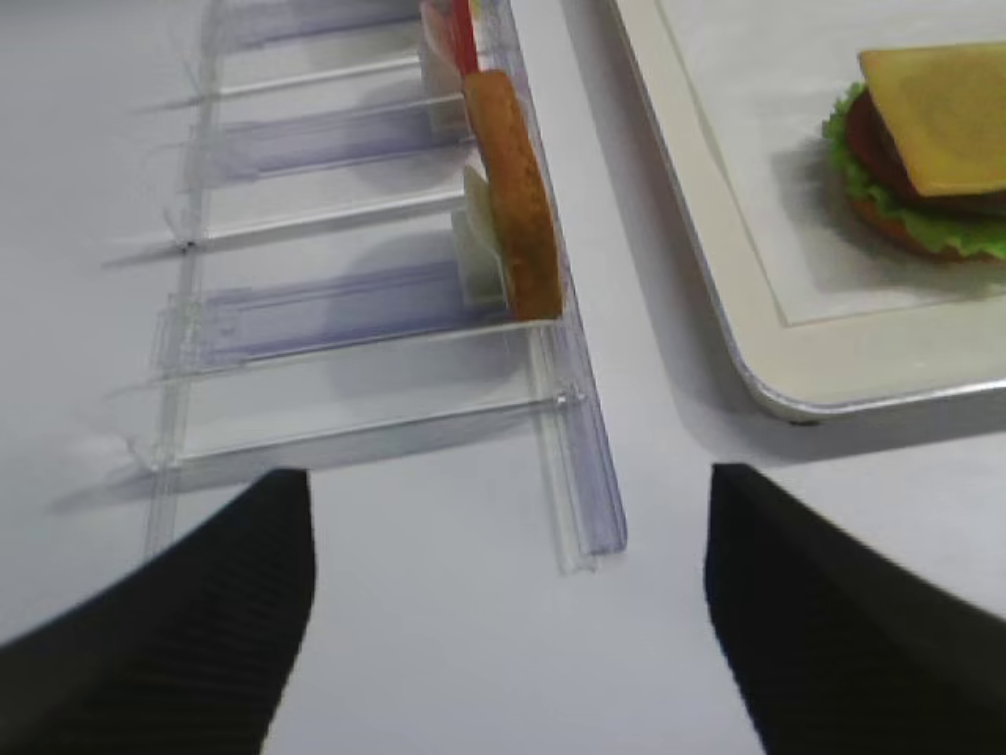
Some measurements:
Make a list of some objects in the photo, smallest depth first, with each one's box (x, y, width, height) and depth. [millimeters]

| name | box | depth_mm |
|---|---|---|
| brown bread slice | [464, 71, 99, 250] | 260 |
| white tray | [613, 0, 393, 422] | 304 |
| green lettuce | [824, 83, 182, 177] | 317 |
| yellow cheese slice | [860, 42, 146, 155] | 321 |
| brown burger patty | [850, 198, 150, 65] | 328 |
| brown burger patty | [846, 91, 160, 124] | 338 |
| clear acrylic rack | [108, 0, 519, 569] | 355 |
| white paper sheet | [660, 0, 346, 324] | 404 |

